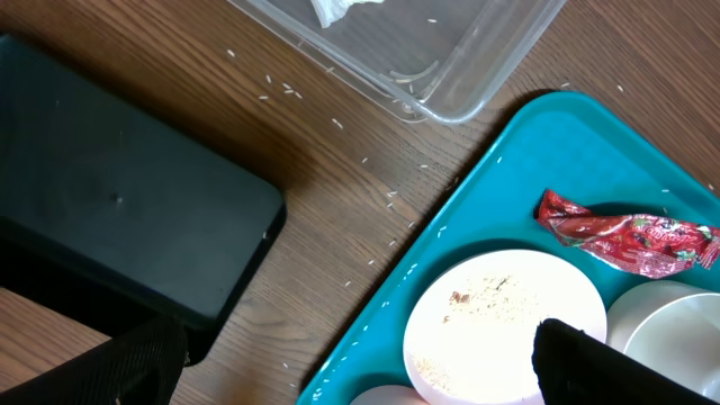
Taking x to grow rightward, would the offset dx = x_object - x_centre for the red foil wrapper be positive or negative? Answer: positive
In normalised coordinates running from -1 at the right edge to +1 at the left edge, is the red foil wrapper's horizontal coordinate positive or negative? Answer: negative
Turn this picture through a half turn: is the white bowl at pixel column 566, row 291 then on the right or left of it? Answer: left
